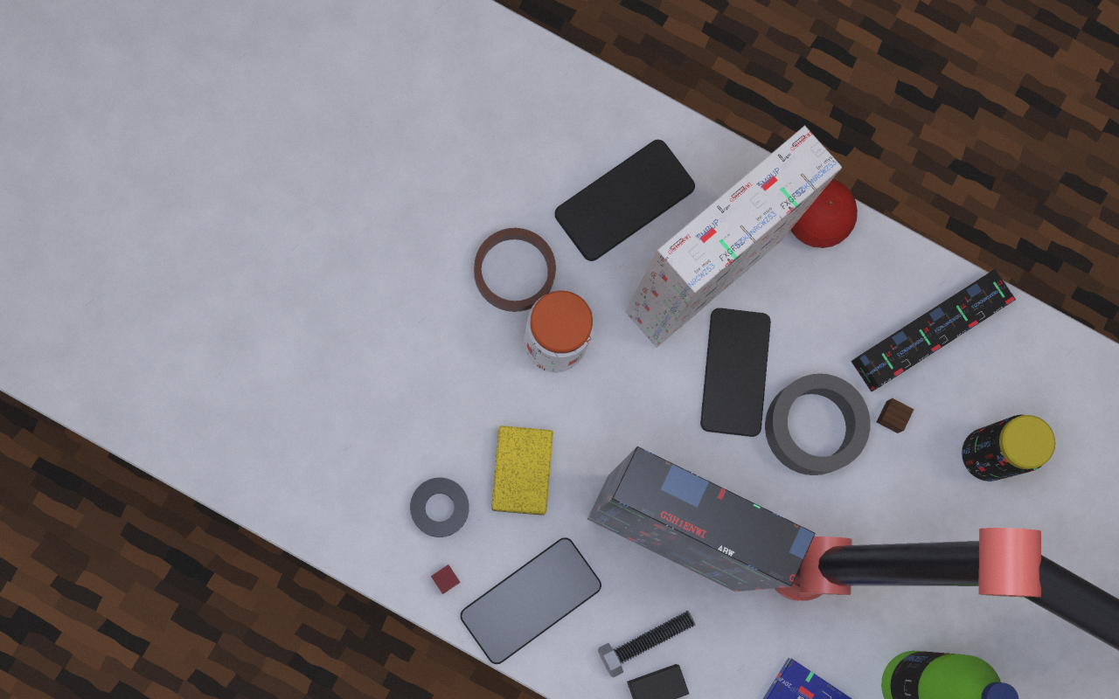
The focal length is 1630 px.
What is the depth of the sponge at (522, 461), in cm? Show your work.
True size ≈ 9.2 cm
Endpoints: (518, 512), (526, 428)
Size in pixels = √((526 - 518)² + (512 - 428)²) = 84 px
Distance = focal length · true size / size in pixels = 1630 · 9.2 / 84 = 178.5 cm
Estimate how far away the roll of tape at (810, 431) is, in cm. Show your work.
True size ≈ 11.6 cm
Endpoints: (781, 461), (854, 388)
Size in pixels = √((854 - 781)² + (461 - 388)²) = 103 px
Distance = focal length · true size / size in pixels = 1630 · 11.6 / 103 = 183.6 cm
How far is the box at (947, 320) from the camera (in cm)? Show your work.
True size ≈ 19.6 cm
Endpoints: (861, 376), (1005, 284)
Size in pixels = √((1005 - 861)² + (376 - 284)²) = 171 px
Distance = focal length · true size / size in pixels = 1630 · 19.6 / 171 = 186.8 cm
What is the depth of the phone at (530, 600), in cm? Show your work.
True size ≈ 14.8 cm
Endpoints: (476, 640), (585, 561)
Size in pixels = √((585 - 476)² + (640 - 561)²) = 135 px
Distance = focal length · true size / size in pixels = 1630 · 14.8 / 135 = 178.7 cm
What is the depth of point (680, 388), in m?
1.844
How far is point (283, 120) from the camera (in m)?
1.869
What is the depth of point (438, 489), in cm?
179.1
